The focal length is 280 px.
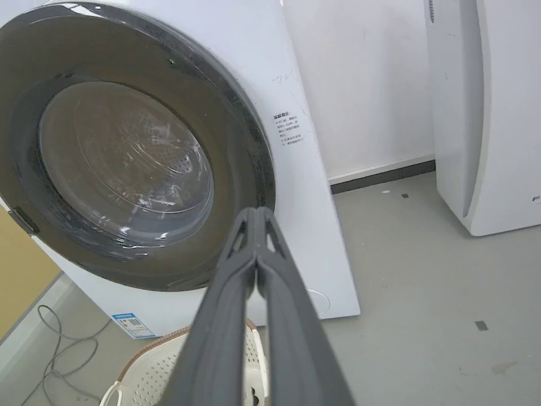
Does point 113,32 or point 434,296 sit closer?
point 113,32

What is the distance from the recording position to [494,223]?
661 millimetres

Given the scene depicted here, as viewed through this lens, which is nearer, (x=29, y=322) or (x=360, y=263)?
(x=360, y=263)

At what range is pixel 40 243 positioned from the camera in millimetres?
539

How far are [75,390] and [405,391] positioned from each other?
2.690 ft

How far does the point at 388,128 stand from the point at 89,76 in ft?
2.675

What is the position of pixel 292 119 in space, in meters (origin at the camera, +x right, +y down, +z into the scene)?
(0.030, -0.112, 0.371)

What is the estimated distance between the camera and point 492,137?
0.528 metres

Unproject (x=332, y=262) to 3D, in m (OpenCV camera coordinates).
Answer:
(0.114, 0.109, 0.519)

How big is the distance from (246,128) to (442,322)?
1.811 ft

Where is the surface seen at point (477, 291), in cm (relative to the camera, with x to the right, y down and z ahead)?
(43.4, 18.6, 59.7)

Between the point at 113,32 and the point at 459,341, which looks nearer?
the point at 113,32

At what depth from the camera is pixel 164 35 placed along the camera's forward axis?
0.299 m

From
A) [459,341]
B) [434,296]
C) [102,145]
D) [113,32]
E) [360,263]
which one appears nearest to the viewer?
[113,32]

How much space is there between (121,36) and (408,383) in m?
0.695

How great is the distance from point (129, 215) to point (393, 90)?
0.784m

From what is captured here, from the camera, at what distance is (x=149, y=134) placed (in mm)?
440

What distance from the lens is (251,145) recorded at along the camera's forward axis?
1.166 feet

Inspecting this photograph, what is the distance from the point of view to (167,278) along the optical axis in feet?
1.711

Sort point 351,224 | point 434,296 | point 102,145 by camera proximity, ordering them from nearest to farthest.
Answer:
point 102,145, point 434,296, point 351,224

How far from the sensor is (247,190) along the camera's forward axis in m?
0.397

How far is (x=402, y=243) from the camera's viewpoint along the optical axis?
76.5 centimetres

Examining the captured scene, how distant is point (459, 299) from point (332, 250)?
32.4 centimetres
